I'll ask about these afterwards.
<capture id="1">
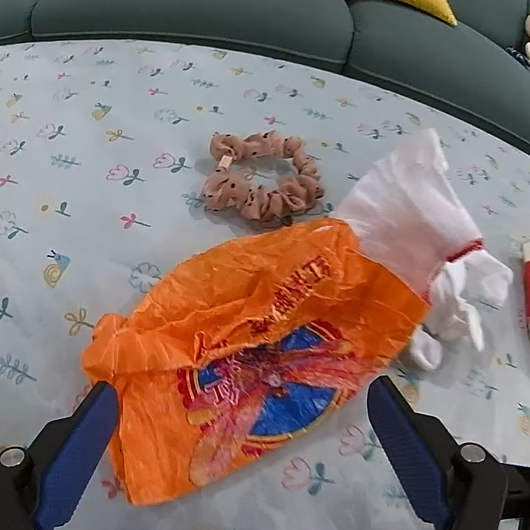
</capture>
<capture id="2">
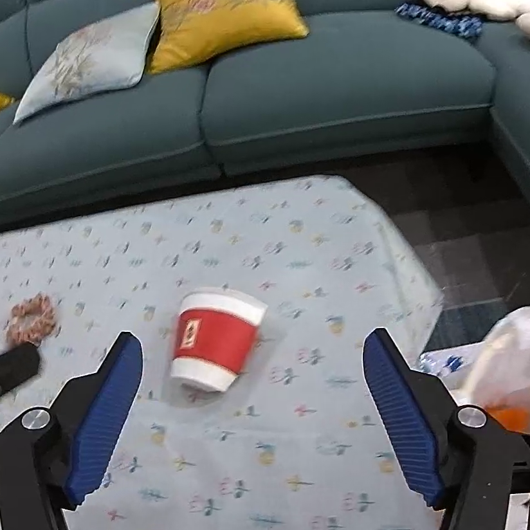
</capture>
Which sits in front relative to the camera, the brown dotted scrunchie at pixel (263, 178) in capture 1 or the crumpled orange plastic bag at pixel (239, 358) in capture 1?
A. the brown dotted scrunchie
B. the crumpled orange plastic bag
B. the crumpled orange plastic bag
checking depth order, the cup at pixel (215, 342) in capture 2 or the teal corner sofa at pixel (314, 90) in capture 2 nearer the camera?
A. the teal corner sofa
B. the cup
B. the cup
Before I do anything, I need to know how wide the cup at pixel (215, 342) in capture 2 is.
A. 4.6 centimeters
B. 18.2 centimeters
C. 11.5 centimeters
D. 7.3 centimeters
D. 7.3 centimeters
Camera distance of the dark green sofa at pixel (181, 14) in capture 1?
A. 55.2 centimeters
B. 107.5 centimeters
A. 55.2 centimeters
